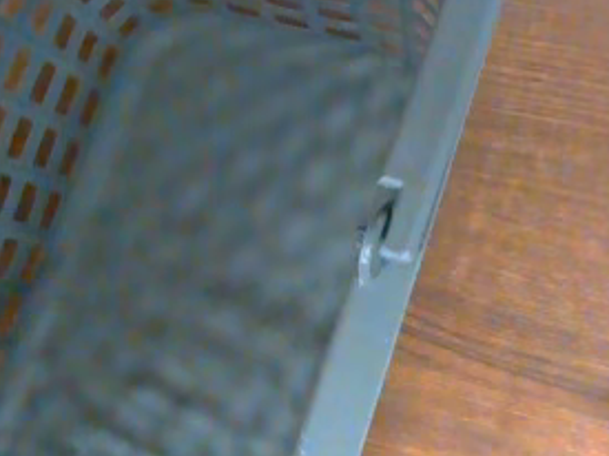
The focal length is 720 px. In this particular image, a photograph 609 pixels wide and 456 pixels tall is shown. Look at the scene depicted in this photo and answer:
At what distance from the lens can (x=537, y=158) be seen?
1.504 ft

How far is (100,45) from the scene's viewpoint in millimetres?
490

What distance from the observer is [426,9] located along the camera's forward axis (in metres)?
0.383

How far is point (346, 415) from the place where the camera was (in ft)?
0.642

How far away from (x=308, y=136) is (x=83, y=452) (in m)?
0.251

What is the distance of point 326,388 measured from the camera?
0.198m

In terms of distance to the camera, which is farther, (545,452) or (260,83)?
(260,83)

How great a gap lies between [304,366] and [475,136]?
0.186 metres

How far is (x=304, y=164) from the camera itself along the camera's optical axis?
1.544ft

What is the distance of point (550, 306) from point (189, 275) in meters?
0.232

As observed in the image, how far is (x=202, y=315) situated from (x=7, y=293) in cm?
13.0

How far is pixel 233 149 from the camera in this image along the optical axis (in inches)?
19.10

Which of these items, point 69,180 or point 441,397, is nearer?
point 441,397

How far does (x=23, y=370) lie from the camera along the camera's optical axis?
1.644ft

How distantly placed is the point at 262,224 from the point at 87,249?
125 millimetres

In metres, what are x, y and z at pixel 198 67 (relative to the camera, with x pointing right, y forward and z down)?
(-0.074, 0.501, -0.112)

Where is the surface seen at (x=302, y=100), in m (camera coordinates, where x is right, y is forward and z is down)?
(-0.001, 0.477, -0.085)

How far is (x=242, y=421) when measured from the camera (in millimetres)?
456

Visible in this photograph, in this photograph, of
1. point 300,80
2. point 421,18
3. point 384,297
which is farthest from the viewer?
point 300,80

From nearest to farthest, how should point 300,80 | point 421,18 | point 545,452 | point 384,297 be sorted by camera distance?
1. point 384,297
2. point 421,18
3. point 545,452
4. point 300,80

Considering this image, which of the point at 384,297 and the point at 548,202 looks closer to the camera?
the point at 384,297

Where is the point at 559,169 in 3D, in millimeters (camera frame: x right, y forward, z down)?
(165, 454, -38)

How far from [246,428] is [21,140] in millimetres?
229
